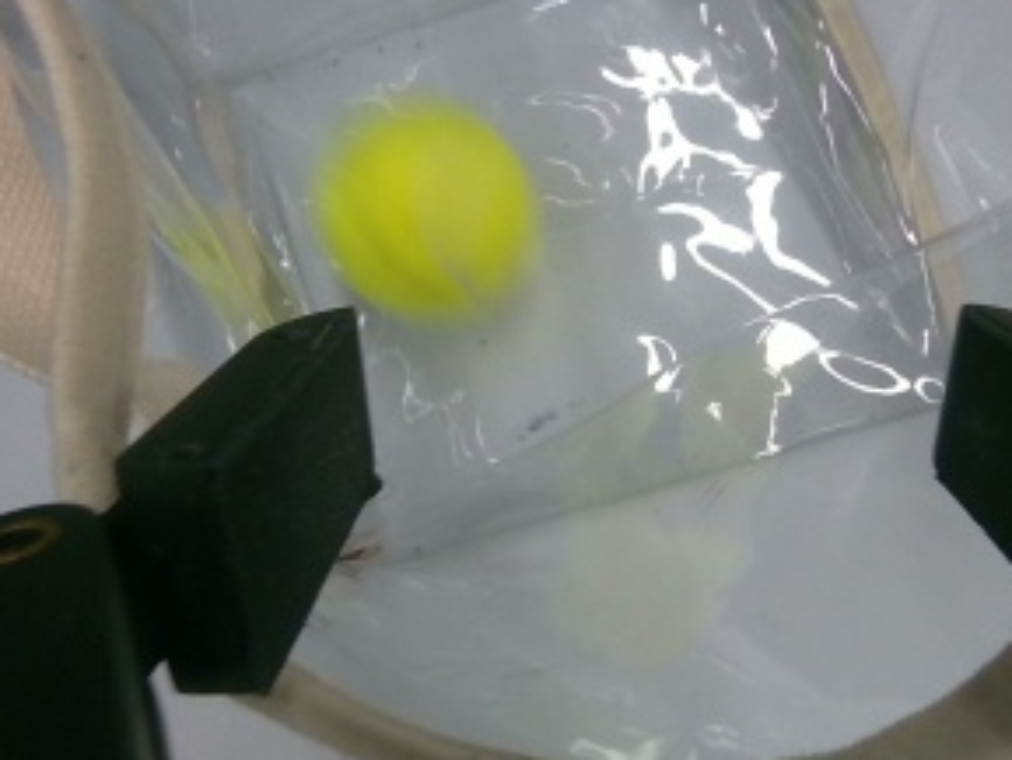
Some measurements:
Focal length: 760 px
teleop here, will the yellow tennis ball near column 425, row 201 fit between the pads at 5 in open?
Yes
